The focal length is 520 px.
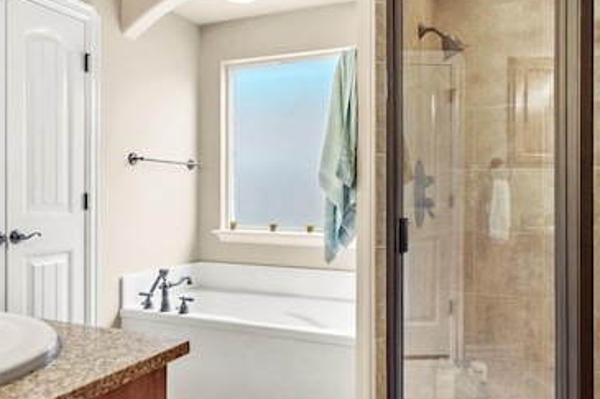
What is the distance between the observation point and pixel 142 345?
872 millimetres

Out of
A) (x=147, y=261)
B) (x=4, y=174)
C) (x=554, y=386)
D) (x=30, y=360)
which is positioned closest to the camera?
(x=30, y=360)

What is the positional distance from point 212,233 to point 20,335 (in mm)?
2967

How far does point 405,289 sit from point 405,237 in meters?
0.19

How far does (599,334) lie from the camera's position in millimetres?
2378

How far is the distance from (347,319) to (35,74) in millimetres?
2152

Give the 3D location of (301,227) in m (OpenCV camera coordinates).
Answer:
(0.01, 0.20, 3.58)

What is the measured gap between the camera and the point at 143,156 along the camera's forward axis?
3.23m

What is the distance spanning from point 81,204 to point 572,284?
2325 millimetres

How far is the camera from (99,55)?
9.28 feet

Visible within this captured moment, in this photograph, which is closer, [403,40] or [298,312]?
[403,40]

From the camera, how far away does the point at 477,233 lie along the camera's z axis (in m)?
1.69

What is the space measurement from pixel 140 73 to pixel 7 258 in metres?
1.40

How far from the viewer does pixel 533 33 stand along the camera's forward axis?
1503 mm

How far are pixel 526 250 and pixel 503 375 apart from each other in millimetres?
401

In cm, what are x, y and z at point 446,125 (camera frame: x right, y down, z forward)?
(49, -25, 177)

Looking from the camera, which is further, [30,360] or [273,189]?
[273,189]

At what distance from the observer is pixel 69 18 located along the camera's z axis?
2.65 meters

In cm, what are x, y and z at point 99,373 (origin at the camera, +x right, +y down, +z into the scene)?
(-29, 25, 73)

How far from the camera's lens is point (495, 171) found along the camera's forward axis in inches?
64.4

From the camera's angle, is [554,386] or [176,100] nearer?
[554,386]

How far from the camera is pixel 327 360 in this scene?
7.54 ft

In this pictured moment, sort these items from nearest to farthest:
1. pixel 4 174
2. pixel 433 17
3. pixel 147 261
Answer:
pixel 433 17 < pixel 4 174 < pixel 147 261
